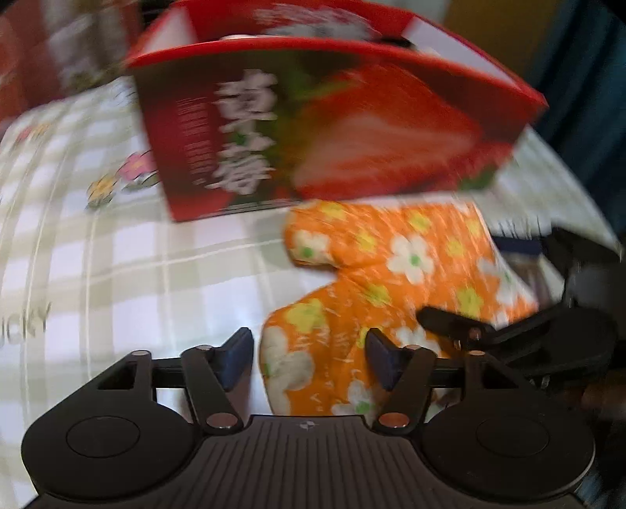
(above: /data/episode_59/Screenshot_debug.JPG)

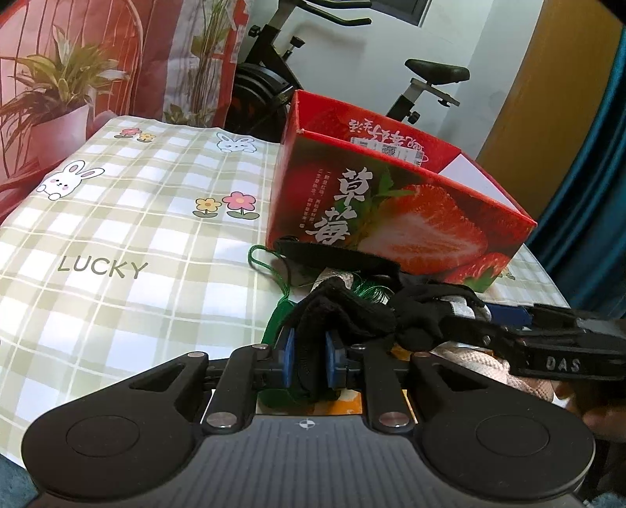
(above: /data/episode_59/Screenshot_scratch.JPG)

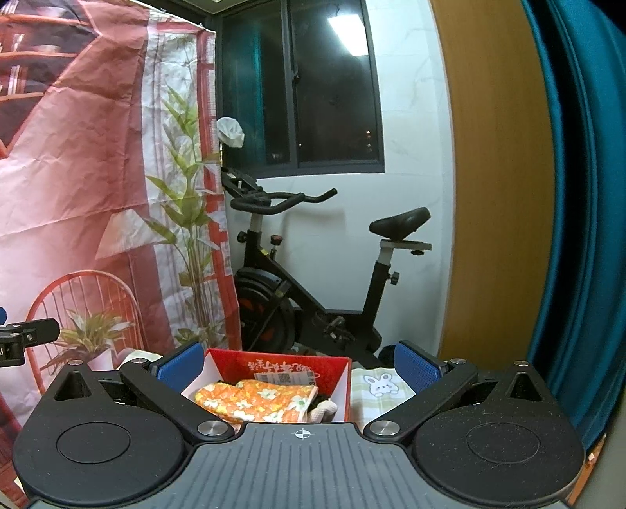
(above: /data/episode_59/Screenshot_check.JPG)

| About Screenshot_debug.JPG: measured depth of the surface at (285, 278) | 194 mm |
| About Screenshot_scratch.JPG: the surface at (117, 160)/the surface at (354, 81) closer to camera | the surface at (117, 160) |
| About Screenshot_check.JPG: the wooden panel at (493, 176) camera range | 597 mm |
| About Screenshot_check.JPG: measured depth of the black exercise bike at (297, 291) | 1309 mm |
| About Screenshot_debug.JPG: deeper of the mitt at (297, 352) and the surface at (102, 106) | the surface at (102, 106) |
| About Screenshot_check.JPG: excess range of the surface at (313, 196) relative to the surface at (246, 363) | 778 mm |
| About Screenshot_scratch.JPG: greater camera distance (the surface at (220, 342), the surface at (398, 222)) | the surface at (398, 222) |
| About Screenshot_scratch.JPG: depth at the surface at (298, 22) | 1004 mm |
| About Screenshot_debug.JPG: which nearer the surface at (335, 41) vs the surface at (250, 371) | the surface at (335, 41) |
